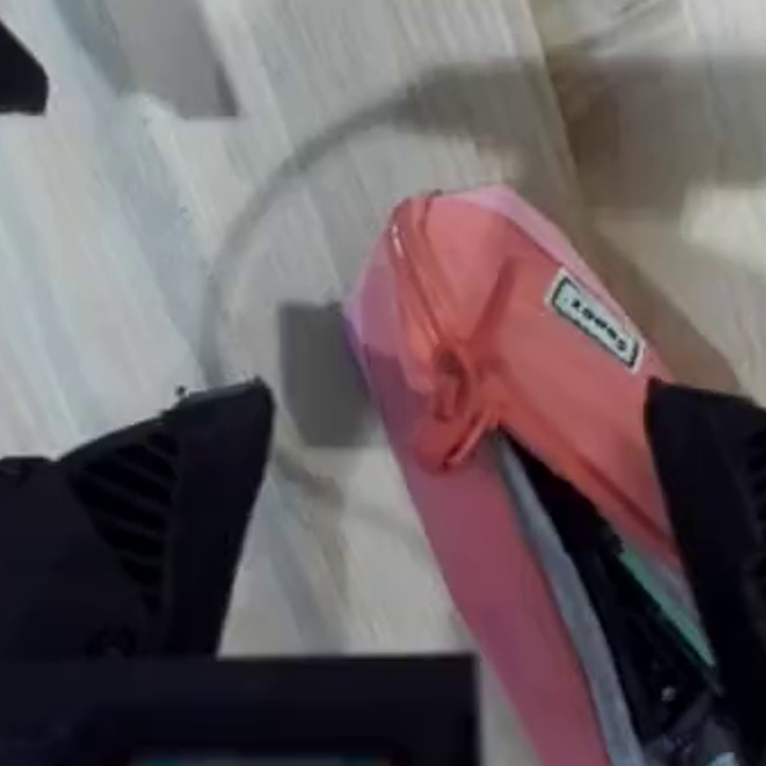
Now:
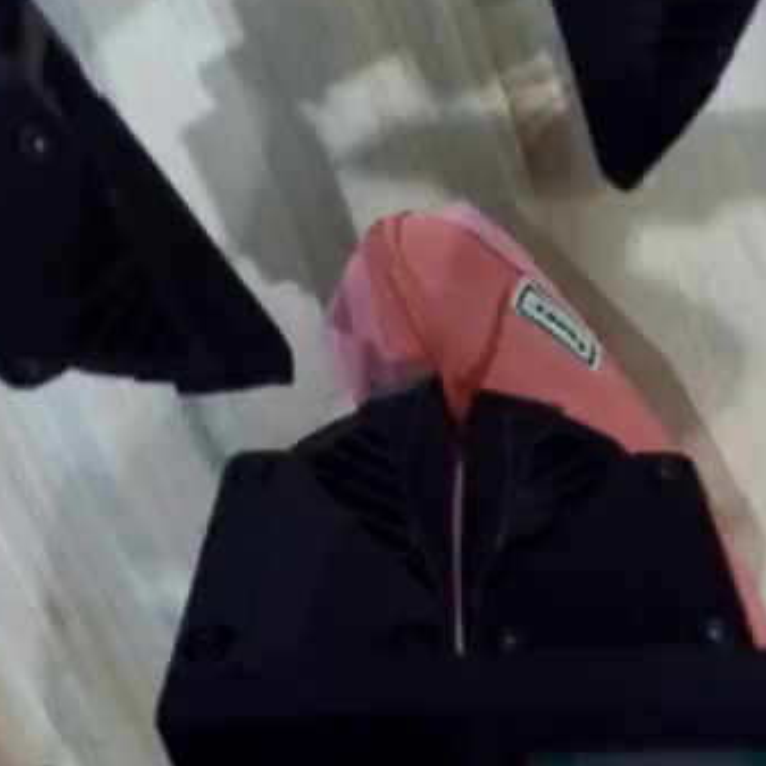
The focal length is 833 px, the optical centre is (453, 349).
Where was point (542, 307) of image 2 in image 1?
[578, 303]
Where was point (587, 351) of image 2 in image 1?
[627, 350]
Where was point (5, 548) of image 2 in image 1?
hidden
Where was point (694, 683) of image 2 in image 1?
on the gripper
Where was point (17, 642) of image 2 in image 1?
hidden
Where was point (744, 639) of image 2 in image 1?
on the gripper
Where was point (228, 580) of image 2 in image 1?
on the gripper
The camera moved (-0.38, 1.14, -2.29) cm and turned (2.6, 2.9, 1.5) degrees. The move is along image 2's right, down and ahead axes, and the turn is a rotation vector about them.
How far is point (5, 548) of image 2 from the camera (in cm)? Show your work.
Match in image 1: hidden, so can't triangulate
Estimated depth ≈ 35.4 cm
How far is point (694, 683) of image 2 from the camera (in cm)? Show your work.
Match in image 1: it moves with the camera, so can't triangulate
Estimated depth ≈ 10.8 cm
